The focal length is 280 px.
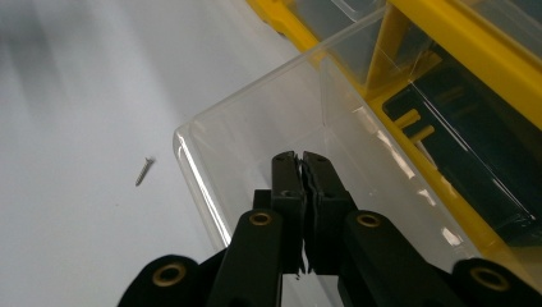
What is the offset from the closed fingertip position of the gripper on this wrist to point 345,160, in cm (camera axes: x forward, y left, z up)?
(9.1, -4.6, 0.1)

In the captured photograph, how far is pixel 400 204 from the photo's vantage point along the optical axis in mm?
183

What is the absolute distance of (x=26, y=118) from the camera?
0.280 meters

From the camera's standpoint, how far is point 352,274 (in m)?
0.067

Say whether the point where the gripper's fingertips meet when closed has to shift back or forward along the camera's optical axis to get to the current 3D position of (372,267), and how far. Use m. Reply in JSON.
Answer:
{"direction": "back", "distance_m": 0.057}

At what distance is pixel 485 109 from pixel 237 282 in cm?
19.8

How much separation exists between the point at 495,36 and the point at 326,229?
84 millimetres

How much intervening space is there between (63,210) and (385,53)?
0.274 m

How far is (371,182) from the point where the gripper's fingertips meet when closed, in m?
0.103

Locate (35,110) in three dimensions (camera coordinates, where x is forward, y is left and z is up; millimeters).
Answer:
(282, 241, 44)

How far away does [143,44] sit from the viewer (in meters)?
0.286

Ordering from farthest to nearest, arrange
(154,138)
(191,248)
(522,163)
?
(154,138) → (191,248) → (522,163)

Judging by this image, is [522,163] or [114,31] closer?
[522,163]

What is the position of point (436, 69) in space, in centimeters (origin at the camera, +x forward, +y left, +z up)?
(19.3, -11.6, 5.9)

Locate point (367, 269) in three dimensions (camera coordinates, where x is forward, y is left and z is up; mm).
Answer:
(57, -20, -24)

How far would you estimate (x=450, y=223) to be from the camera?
0.165 metres

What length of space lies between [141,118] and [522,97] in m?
0.259

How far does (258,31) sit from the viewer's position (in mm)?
263

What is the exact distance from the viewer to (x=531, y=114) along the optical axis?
0.090 m

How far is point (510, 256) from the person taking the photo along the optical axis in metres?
0.150

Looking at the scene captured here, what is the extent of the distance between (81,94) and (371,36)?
0.280 metres

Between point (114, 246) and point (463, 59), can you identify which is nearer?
point (463, 59)

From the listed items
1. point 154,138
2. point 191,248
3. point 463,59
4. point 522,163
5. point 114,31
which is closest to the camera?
point 463,59

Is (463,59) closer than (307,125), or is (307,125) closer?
(463,59)

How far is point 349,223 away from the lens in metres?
0.068

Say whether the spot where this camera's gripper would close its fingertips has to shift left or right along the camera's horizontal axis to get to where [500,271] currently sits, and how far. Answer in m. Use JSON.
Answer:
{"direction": "right", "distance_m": 0.038}

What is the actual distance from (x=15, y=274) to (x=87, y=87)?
0.174 m
